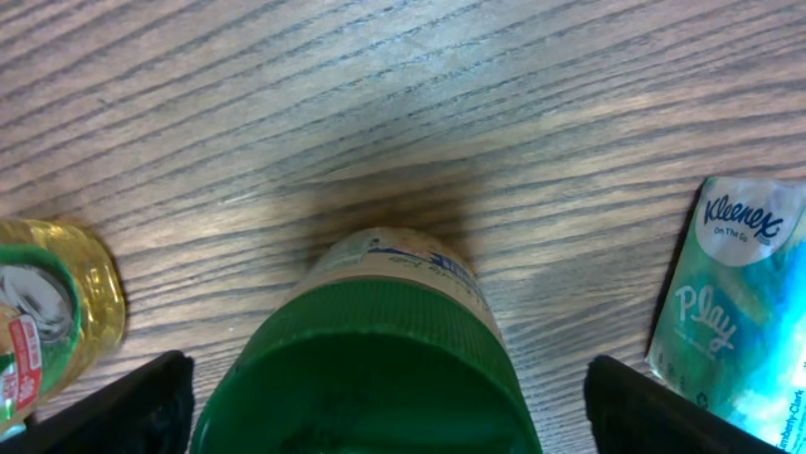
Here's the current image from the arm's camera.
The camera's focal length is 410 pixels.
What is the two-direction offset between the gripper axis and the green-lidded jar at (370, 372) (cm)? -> left by 0.4 / up by 2.1
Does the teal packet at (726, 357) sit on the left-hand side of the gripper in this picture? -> No
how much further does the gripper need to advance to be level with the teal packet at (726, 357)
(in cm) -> 1.9
